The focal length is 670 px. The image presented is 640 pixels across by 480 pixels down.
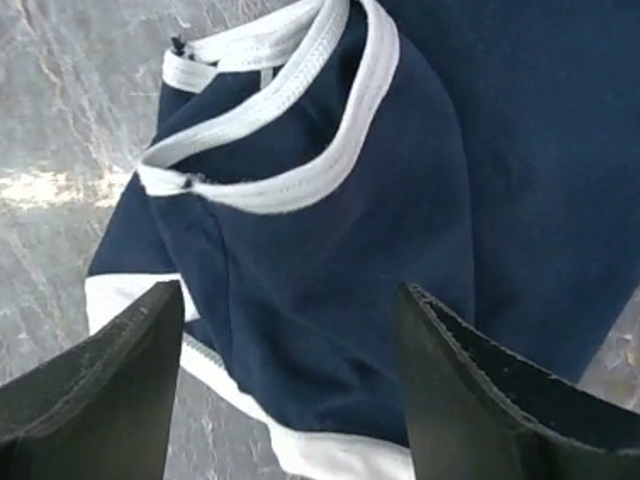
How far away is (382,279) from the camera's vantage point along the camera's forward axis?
179mm

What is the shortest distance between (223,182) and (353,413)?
8.3 cm

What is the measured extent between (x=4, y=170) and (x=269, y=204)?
104 mm

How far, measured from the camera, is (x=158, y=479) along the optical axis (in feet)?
0.41

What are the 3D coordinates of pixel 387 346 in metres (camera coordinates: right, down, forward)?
(0.019, 0.030, 0.187)

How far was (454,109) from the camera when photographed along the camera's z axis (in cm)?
18.7

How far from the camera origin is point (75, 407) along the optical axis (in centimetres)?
8.1

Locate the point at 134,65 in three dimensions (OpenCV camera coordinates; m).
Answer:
(-0.056, -0.053, 0.195)

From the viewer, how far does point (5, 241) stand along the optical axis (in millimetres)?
213

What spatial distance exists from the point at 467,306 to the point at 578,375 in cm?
5.1

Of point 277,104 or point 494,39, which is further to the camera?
point 494,39

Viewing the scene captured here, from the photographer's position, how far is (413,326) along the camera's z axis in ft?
0.43

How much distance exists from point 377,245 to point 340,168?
33 millimetres

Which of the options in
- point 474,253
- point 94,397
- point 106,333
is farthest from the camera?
point 474,253

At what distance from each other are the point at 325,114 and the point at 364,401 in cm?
9.0

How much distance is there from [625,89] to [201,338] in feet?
0.48

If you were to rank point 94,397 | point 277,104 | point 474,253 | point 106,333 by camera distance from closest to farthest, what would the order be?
point 94,397
point 106,333
point 277,104
point 474,253

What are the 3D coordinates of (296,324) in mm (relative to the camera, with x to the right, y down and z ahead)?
(-7, 24, 189)

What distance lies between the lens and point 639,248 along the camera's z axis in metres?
0.20

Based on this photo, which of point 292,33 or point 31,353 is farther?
point 31,353

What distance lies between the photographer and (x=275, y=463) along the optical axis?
0.767 feet

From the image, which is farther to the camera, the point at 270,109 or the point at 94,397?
the point at 270,109

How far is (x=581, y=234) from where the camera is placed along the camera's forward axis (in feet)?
0.65
